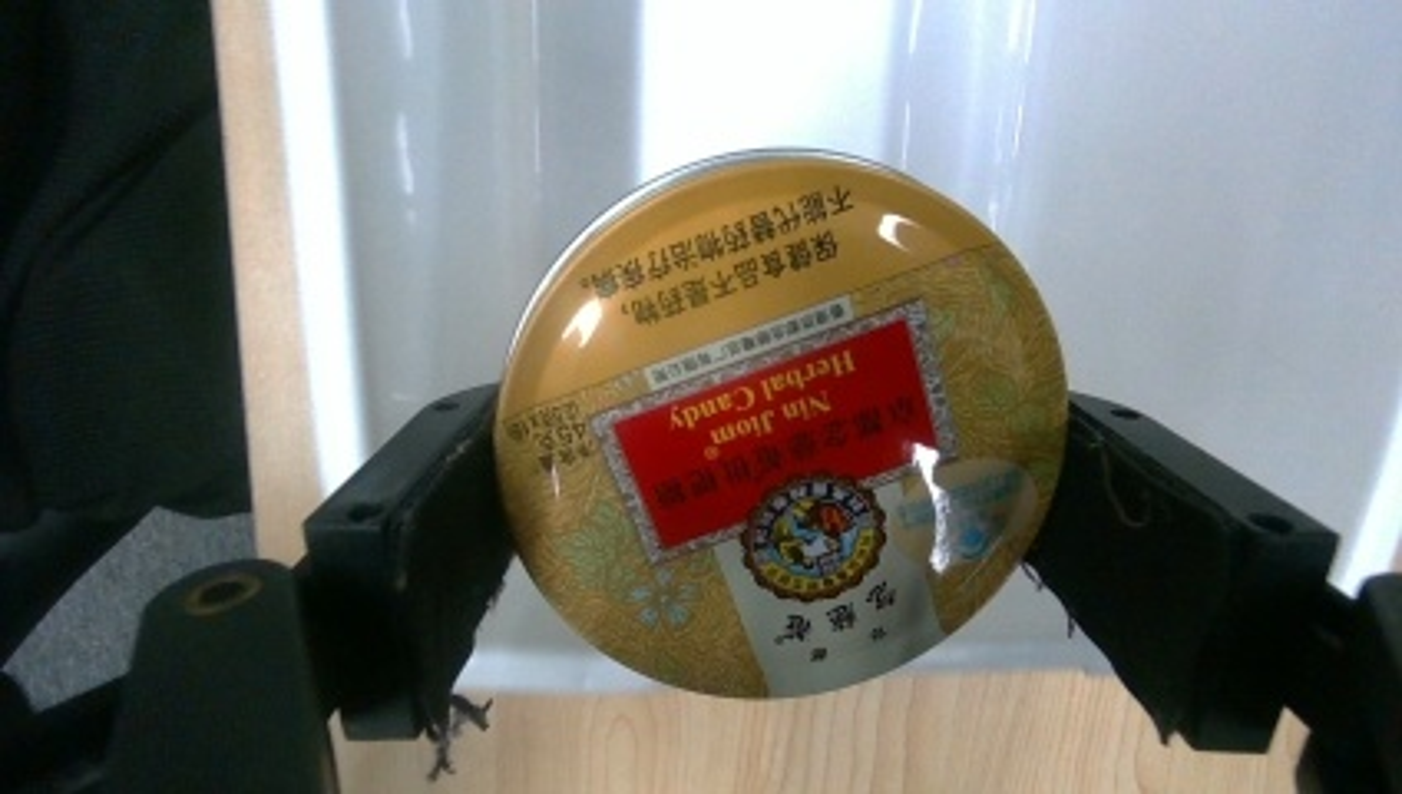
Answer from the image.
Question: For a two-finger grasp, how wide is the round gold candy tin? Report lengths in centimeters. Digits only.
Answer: 6.5

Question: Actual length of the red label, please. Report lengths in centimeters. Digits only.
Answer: 3.4

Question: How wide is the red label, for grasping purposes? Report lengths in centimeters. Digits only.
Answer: 1.3

